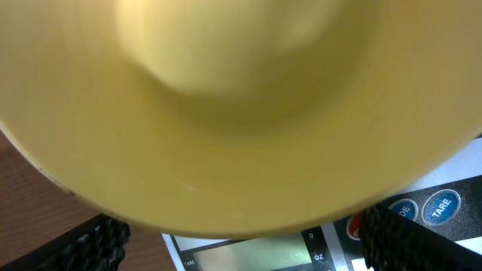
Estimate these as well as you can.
Looking through the gripper camera, what's the vertical distance between the gripper's aim line and the bowl @ (241, 113)?
Answer:
up 4.1 cm
L/R offset to the scale @ (467, 181) from the tips?
Answer:
right 8.4 cm
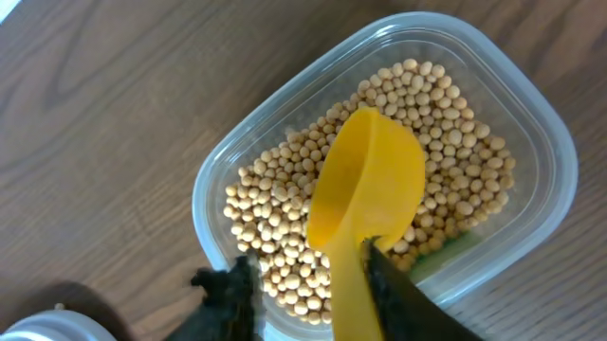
L/R offset to the beans @ (275, 198) from the tips?
Answer:
left 1.4 cm
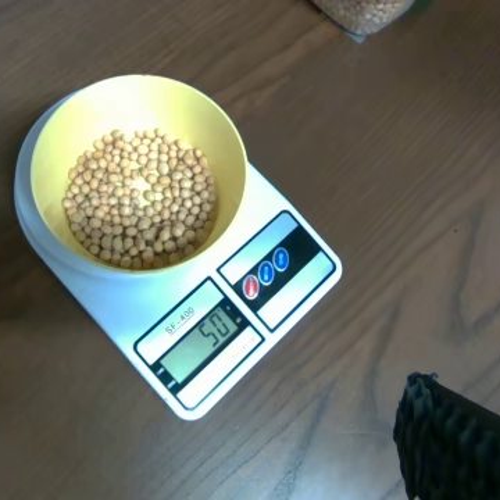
L/R offset to the bowl @ (52, 139) from the tips?
Answer:
left 7.7 cm
